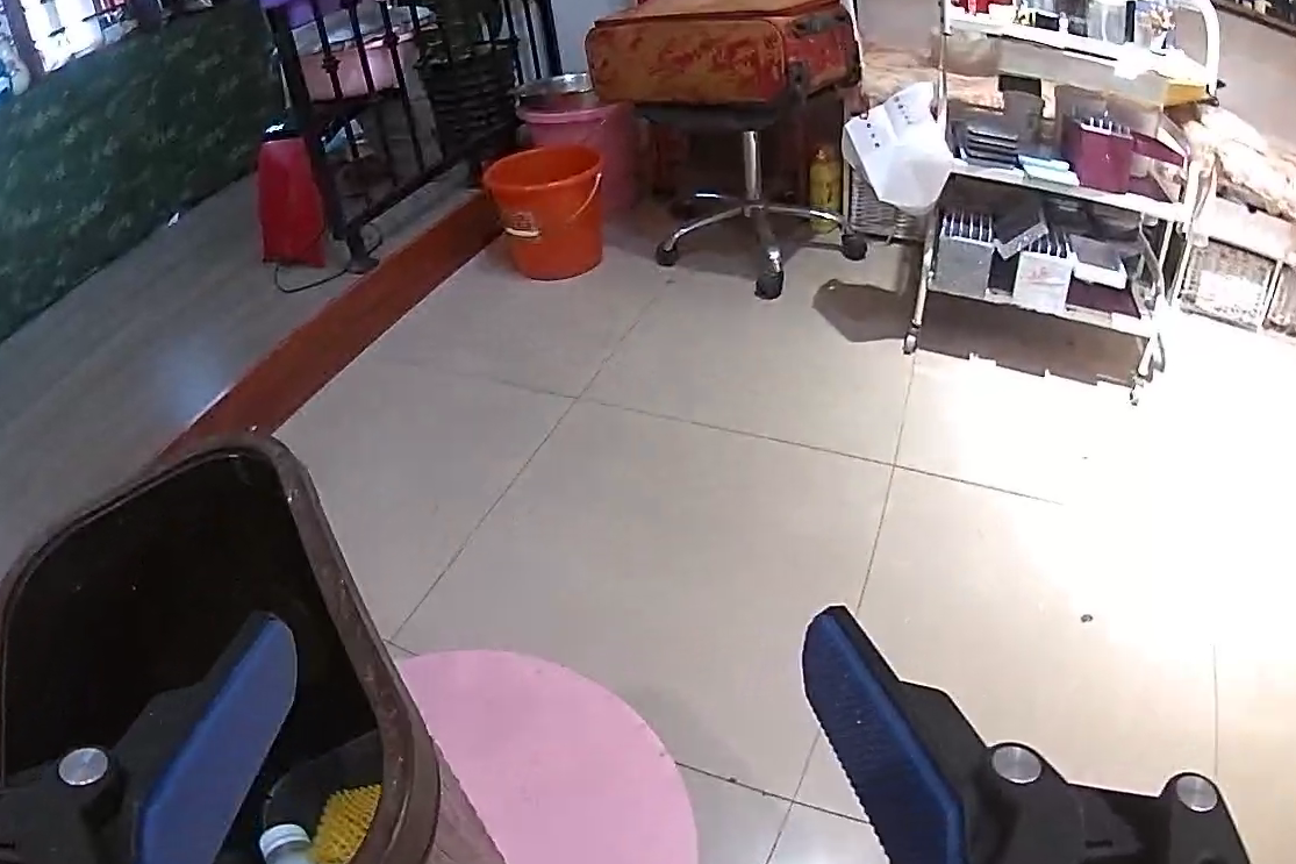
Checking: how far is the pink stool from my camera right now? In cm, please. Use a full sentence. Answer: From the lens, the pink stool is about 48.2 cm away.
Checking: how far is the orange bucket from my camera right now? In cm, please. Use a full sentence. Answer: From the lens, the orange bucket is about 155.3 cm away.
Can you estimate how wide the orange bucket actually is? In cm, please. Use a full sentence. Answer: Side to side, the width of the orange bucket is about 24.5 cm.
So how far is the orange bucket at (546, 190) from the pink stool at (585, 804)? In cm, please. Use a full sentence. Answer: Measured point to point, the orange bucket at (546, 190) and the pink stool at (585, 804) are 135.3 cm apart.
